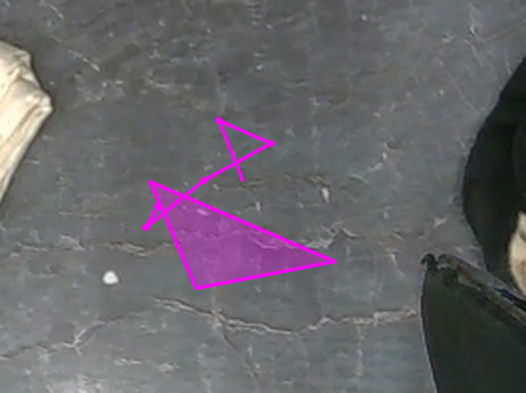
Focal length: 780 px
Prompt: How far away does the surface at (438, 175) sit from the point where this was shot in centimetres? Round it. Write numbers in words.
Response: Thirty-seven centimetres.

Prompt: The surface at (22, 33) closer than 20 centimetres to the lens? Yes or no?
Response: No.

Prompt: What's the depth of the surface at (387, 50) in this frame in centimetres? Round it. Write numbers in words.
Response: Thirty-eight centimetres.

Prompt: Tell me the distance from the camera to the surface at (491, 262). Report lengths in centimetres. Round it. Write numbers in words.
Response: Thirty-three centimetres.

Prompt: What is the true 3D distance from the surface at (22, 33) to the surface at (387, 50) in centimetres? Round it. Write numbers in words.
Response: Nineteen centimetres.

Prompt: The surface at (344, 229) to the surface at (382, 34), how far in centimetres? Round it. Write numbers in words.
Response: Ten centimetres.

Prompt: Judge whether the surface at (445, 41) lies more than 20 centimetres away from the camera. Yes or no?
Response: Yes.

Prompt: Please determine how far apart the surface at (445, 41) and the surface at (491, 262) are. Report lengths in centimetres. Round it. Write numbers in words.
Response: Eleven centimetres.

